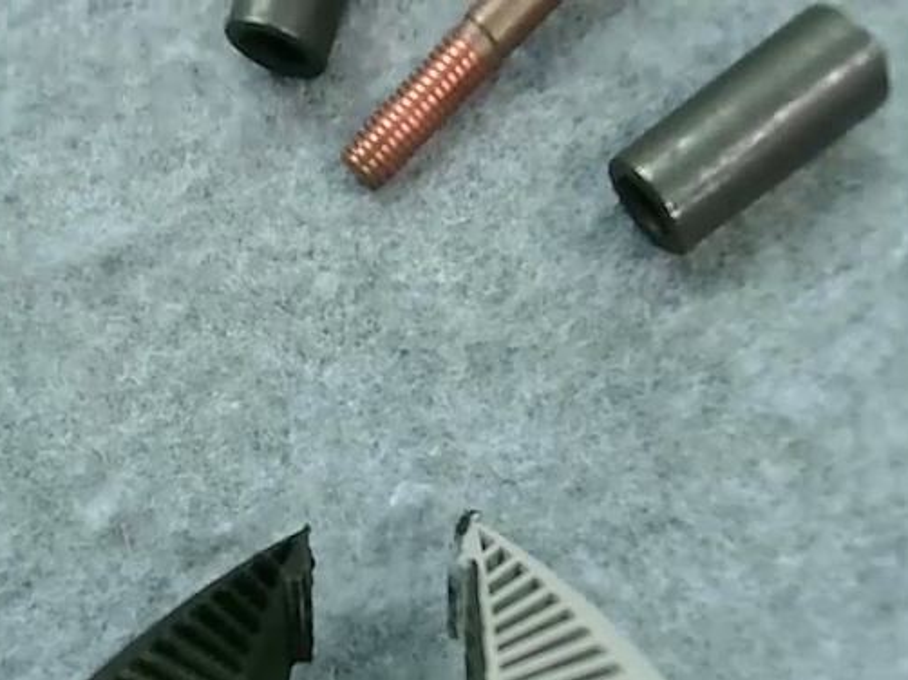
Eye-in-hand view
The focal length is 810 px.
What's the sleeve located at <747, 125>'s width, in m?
0.017 m

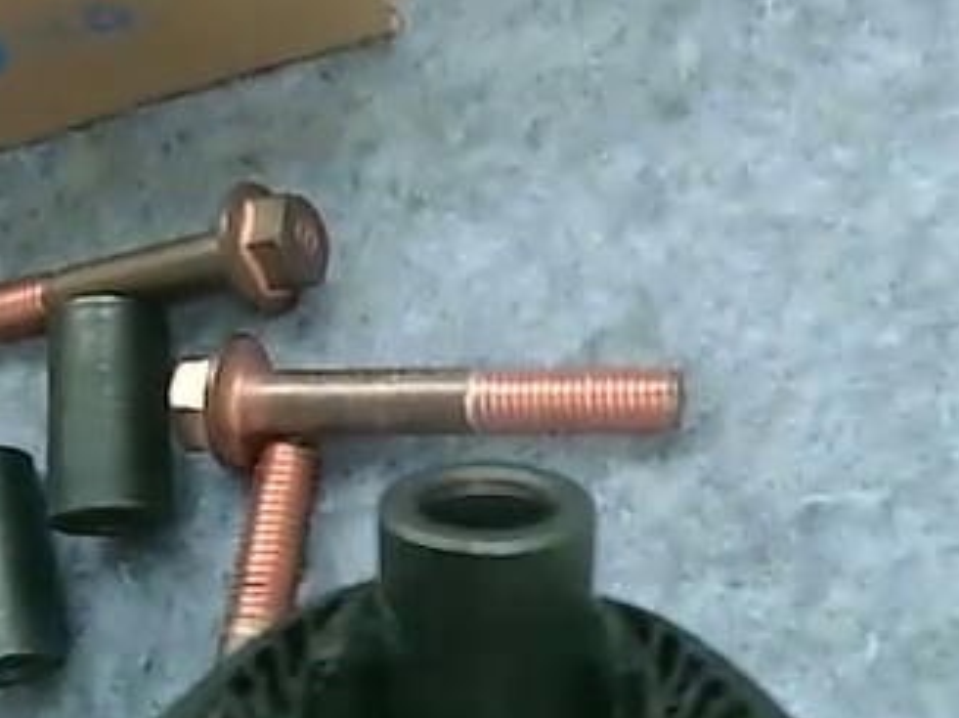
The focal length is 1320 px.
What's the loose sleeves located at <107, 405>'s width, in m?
0.018 m

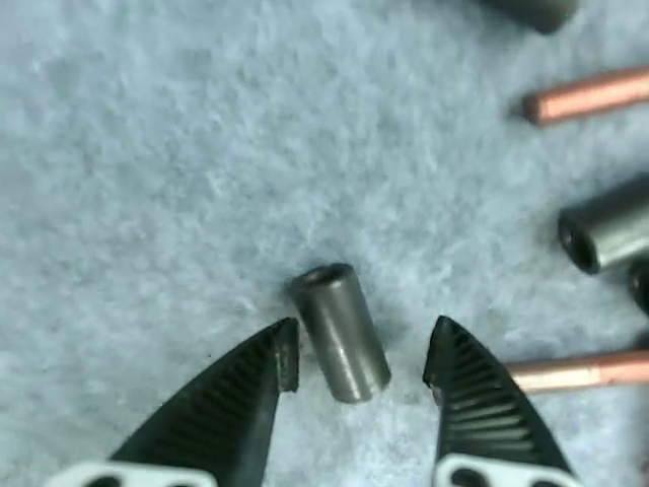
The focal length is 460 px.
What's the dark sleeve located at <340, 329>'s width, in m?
0.017 m

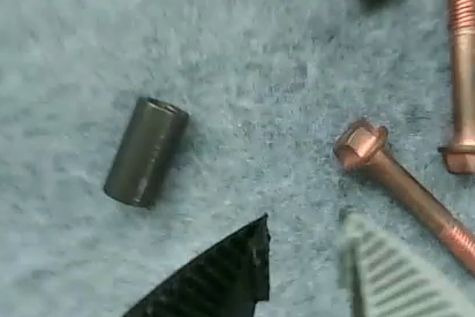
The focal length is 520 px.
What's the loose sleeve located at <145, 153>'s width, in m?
0.017 m

